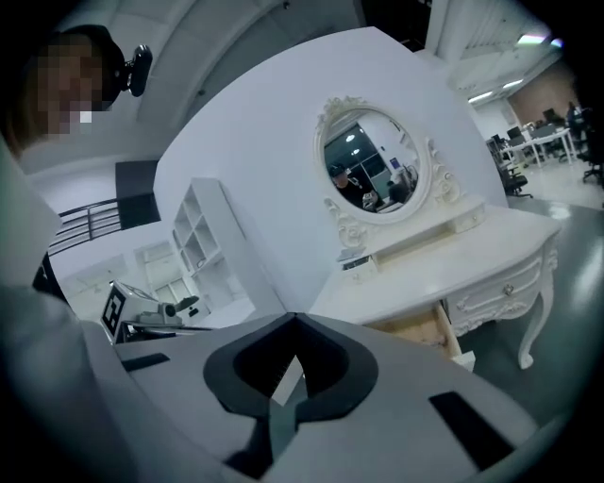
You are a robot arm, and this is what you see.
**Question:** Where in the image can you see any drawer? Write 'can't see it' for anything that's not in the picture.
**Answer:** (416, 331)

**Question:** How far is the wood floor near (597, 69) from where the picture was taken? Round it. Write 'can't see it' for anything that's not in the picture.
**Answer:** can't see it

